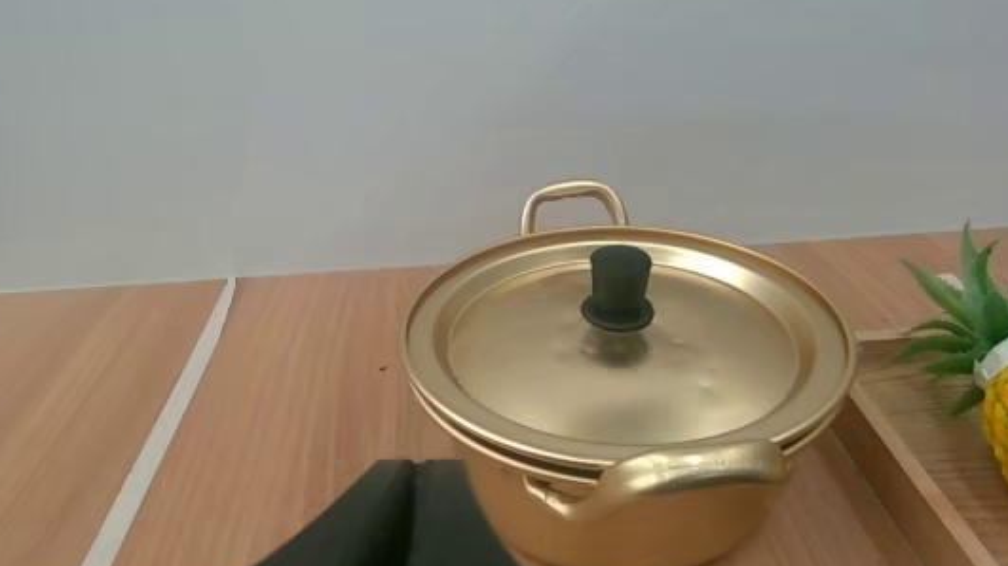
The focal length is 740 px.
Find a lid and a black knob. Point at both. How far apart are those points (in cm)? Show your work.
Lid: at (682, 340), depth ≈ 27.2 cm
Black knob: at (619, 308), depth ≈ 27.6 cm
Difference in the image plane ≈ 2.5 cm
Depth difference = 27.6 - 27.2 = 0.4 cm
Distance = sqrt(difference in the image plane^2 + depth difference^2) = sqrt(2.5^2 + 0.4^2) = 2.5 cm
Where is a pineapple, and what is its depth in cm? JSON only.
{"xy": [1003, 340], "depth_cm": 29.8}
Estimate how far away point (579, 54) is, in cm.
43.3
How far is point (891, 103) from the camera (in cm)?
46.0
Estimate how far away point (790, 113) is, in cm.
45.9
